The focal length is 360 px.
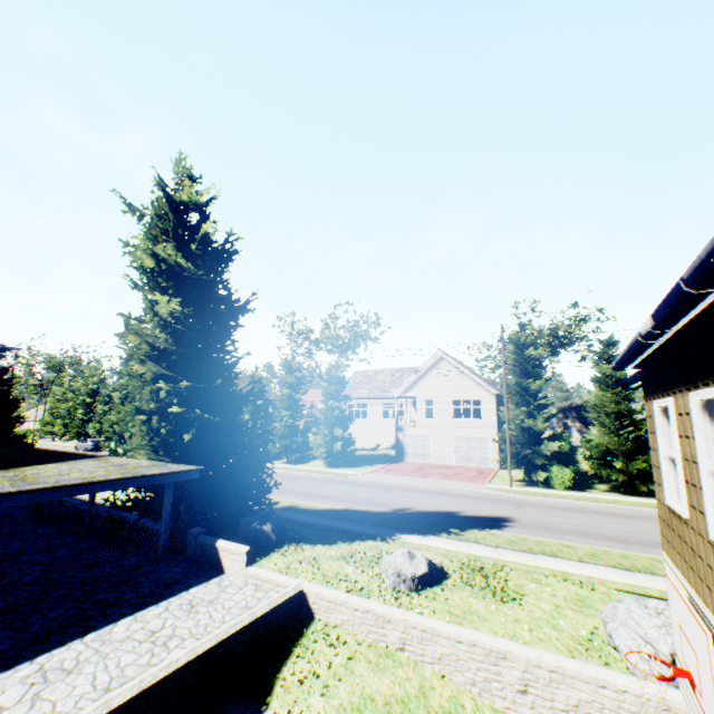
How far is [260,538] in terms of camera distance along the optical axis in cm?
1334

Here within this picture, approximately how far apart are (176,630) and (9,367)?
30.5 metres

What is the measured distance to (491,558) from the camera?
40.0 ft

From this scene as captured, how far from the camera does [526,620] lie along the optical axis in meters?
8.95

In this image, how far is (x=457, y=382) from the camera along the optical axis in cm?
3528

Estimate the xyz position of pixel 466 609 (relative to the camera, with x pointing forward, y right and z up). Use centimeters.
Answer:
(936, 288, -662)

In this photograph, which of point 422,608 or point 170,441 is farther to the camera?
point 170,441

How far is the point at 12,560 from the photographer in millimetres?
11742

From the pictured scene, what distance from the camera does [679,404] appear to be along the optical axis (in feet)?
15.4

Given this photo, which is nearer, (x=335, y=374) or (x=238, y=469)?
(x=238, y=469)

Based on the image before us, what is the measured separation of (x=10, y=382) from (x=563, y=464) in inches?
1665

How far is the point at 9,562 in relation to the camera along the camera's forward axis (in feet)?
37.9

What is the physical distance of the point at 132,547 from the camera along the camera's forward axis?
42.2 ft

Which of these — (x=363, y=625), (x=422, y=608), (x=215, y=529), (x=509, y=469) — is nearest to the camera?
(x=363, y=625)

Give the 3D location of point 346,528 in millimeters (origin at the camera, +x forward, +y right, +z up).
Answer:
(15367, -456, -7371)

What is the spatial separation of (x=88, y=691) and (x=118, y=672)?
1.71ft

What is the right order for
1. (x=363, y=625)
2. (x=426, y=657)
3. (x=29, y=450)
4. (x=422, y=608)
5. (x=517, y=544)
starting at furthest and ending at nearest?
(x=517, y=544) > (x=29, y=450) > (x=422, y=608) > (x=363, y=625) > (x=426, y=657)

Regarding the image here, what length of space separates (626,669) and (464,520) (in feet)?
31.3

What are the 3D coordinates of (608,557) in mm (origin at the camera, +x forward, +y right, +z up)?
(12422, 8754, -6968)

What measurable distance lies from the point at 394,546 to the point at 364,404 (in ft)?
129

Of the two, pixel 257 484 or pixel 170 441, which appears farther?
pixel 257 484

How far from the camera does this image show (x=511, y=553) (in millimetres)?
12633

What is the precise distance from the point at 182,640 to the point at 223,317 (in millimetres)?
9741
